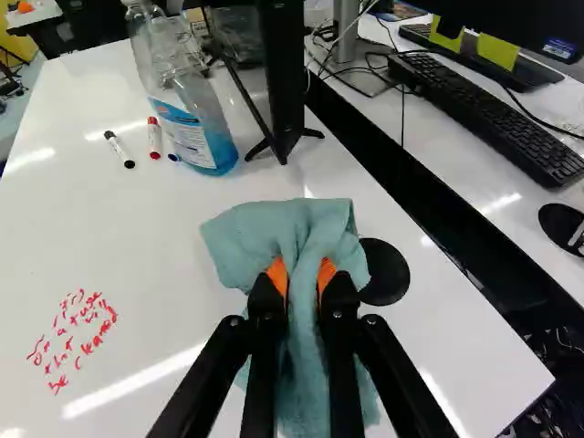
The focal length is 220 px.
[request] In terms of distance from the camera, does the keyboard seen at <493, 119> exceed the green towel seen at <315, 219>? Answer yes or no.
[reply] yes
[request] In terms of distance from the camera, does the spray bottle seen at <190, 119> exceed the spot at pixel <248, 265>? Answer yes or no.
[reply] yes
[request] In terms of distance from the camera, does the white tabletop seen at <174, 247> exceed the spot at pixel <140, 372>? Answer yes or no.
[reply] yes
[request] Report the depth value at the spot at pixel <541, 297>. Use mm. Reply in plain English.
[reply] The spot at pixel <541, 297> appears at a camera distance of 279 mm.
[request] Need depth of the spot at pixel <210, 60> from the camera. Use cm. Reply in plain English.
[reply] Relative to the camera, the spot at pixel <210, 60> sits at a depth of 55.2 cm.
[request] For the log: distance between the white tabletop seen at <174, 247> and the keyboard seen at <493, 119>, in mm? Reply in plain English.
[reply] The white tabletop seen at <174, 247> and the keyboard seen at <493, 119> sit about 575 mm from each other.
